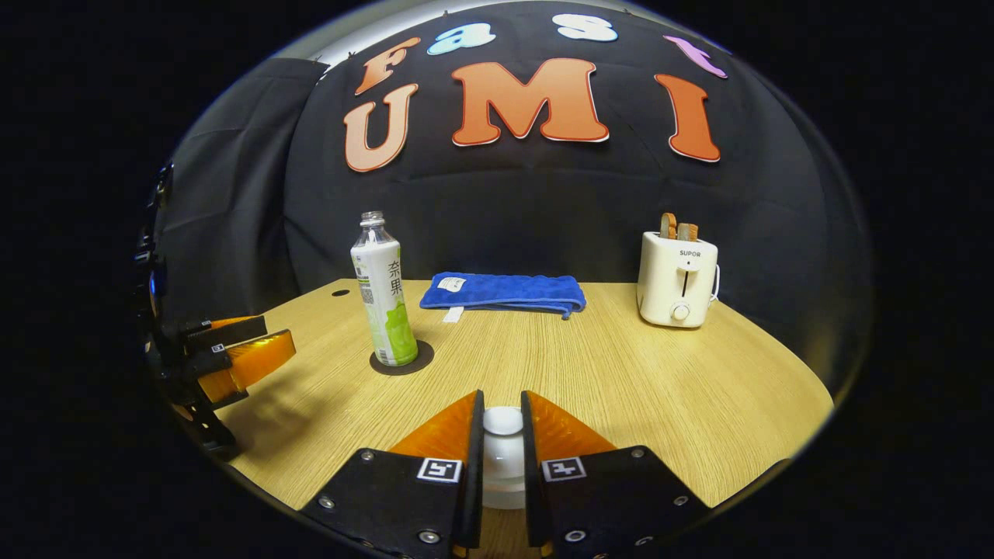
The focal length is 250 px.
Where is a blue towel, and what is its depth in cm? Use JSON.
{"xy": [460, 289], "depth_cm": 54.6}
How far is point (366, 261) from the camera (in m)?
0.236
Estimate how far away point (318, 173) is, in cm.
64.2
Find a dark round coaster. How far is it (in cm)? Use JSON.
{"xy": [425, 352], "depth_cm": 32.4}
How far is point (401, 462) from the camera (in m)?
0.063
